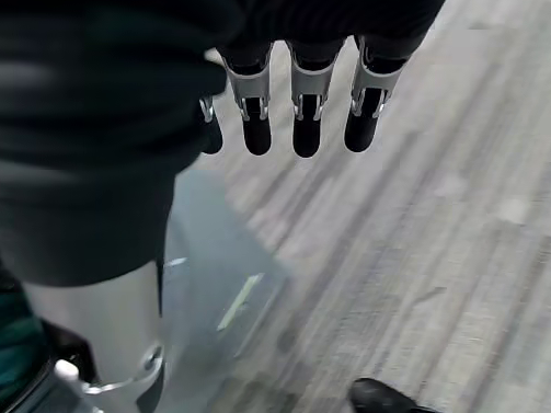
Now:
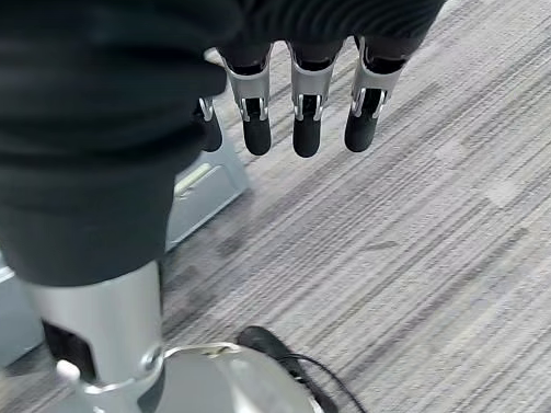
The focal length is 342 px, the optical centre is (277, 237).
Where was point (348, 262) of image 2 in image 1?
[407, 320]
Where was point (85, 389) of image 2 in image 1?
on the gripper
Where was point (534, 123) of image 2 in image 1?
[513, 139]
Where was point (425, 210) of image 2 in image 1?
[454, 248]
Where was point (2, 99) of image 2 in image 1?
on the gripper
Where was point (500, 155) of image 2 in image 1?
[496, 176]
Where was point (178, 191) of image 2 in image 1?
[234, 311]
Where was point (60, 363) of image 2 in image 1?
on the gripper
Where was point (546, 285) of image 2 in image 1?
out of view
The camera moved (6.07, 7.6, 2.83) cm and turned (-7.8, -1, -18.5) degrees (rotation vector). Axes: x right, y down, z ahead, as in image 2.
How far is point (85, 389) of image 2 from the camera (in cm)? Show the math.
In image 1: it moves with the camera, so can't triangulate
Depth by eye ≈ 7.5 cm
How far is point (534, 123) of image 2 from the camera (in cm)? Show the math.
In image 1: (513, 139)
Lens distortion: small
Without the rotation = (513, 139) rotated by (7.8, 1, 18.5) degrees = (558, 172)
Disparity in y = 172 - 123 = 49 px
Pixels from centre = 172 - 237 = -65 px
Depth = (focal length × move down - pixels from centre × move ahead) / disparity = (342 × 7.6 - (-65) × 2.83) / 49 = (2599.2 - (-183.95)) / 49 = 2783.15 / 49 = 56.8 cm
